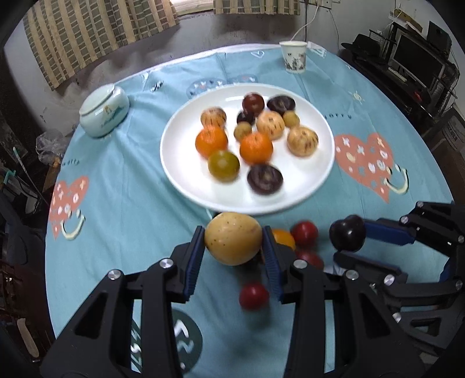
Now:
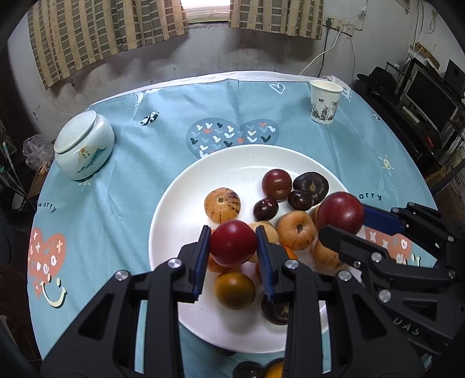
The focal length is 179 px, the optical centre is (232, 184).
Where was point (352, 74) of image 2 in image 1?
[337, 44]
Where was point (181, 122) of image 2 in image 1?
[181, 84]
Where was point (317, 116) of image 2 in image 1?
[290, 68]
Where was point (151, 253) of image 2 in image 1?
[162, 150]
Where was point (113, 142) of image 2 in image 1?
[129, 106]
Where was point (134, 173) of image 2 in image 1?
[147, 119]
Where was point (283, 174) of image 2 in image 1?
[257, 95]
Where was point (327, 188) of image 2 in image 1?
[293, 103]
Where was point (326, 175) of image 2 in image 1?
[293, 96]
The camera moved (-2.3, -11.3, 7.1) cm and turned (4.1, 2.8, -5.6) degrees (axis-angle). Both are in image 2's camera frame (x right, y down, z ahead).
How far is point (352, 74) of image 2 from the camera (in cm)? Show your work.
Same point in image 1: (337, 44)
Lens distortion: too large to triangulate
Depth ~ 84.1 cm
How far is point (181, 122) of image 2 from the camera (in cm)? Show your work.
Same point in image 1: (181, 84)
Lens distortion: too large to triangulate
Depth ~ 32.2 cm
